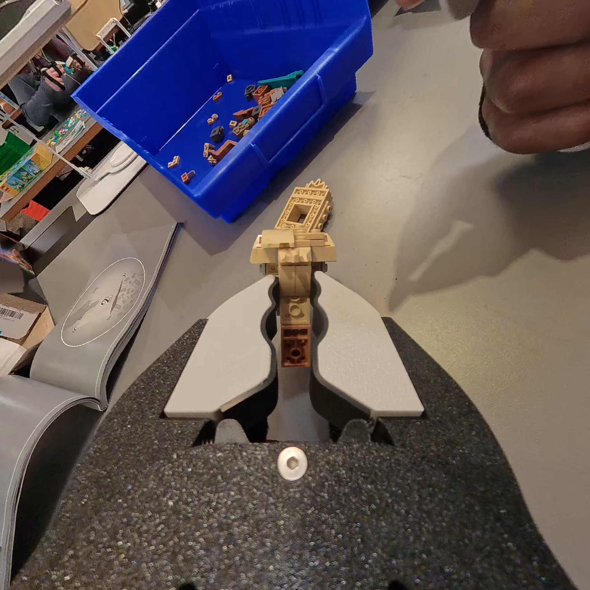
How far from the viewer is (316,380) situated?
72mm

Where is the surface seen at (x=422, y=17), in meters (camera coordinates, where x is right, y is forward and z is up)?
(0.132, 0.256, 0.287)

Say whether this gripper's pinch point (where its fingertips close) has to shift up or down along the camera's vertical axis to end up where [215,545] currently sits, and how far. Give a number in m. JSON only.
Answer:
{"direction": "down", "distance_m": 0.050}

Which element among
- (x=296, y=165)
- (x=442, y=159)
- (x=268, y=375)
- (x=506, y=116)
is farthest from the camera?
(x=296, y=165)

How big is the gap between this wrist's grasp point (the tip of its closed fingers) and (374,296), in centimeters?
5.3

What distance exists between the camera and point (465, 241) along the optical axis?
146 mm

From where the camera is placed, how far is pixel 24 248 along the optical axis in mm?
447

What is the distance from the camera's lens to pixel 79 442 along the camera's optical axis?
0.669ft

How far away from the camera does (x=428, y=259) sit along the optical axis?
15.1 centimetres

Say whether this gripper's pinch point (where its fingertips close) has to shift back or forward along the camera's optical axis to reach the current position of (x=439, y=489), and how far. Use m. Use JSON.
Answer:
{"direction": "back", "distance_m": 0.098}

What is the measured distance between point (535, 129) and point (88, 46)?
1.923 metres

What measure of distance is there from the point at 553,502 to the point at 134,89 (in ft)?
1.756

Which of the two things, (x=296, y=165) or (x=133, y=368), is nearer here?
(x=133, y=368)

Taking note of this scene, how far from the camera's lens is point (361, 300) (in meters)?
0.104

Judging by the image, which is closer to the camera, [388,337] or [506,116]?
[388,337]

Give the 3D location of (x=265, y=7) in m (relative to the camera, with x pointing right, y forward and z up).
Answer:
(-0.031, 0.257, 0.298)

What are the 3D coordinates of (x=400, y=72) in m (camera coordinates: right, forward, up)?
(0.100, 0.234, 0.210)

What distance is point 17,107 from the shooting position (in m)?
2.434

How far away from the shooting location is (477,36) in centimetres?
10.1

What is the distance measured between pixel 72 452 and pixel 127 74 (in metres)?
0.442

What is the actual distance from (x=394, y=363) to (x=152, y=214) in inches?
13.55

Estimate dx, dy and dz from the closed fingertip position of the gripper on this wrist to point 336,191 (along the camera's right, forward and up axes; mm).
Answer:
(35, 61, 76)

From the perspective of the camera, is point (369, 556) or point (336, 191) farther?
point (336, 191)

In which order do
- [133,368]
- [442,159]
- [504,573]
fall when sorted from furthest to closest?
1. [133,368]
2. [442,159]
3. [504,573]

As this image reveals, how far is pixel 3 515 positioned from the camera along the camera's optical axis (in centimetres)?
16.2

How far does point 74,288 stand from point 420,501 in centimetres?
41.6

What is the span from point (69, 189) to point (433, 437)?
1956 millimetres
